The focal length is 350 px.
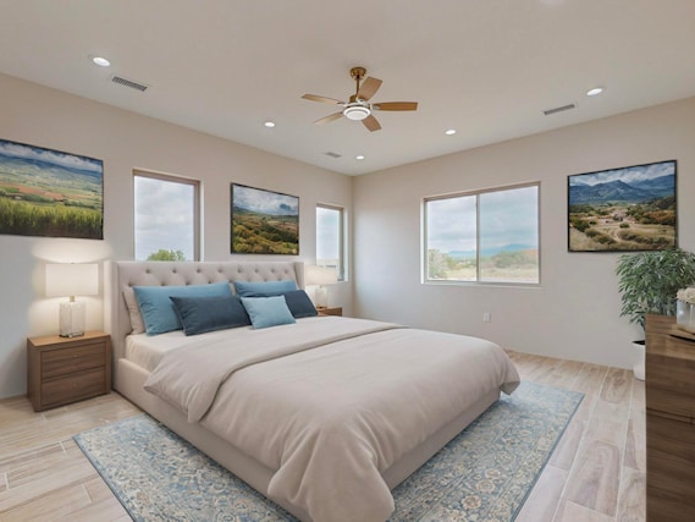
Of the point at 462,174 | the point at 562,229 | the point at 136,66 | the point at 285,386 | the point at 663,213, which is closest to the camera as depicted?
the point at 285,386

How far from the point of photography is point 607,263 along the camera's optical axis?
374cm

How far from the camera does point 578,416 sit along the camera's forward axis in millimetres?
2610

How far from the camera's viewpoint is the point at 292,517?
1.65 m

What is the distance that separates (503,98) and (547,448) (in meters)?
3.00

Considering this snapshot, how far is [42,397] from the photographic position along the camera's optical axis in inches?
114

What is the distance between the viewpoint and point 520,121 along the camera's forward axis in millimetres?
3842

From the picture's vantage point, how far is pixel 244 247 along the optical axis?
470cm

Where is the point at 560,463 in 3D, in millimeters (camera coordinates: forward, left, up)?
(2022, -1280, -1219)

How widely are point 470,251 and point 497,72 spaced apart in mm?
2638

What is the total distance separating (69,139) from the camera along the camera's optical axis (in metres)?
3.38

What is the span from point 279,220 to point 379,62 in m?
2.87

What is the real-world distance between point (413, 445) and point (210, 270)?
311cm

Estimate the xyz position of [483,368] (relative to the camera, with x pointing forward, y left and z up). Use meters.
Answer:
(2.46, -0.99, -0.78)

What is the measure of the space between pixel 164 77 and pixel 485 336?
4665 mm

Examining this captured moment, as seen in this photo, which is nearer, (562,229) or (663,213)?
(663,213)

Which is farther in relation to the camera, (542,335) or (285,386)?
(542,335)

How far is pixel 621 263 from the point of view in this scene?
3.51 meters

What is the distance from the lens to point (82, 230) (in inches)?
135

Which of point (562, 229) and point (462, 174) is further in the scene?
point (462, 174)

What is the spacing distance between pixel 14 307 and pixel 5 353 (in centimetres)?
40

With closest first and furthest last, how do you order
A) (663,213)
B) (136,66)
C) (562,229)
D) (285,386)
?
(285,386) < (136,66) < (663,213) < (562,229)

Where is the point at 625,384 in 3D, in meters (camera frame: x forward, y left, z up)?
(3.21, -2.69, -1.19)
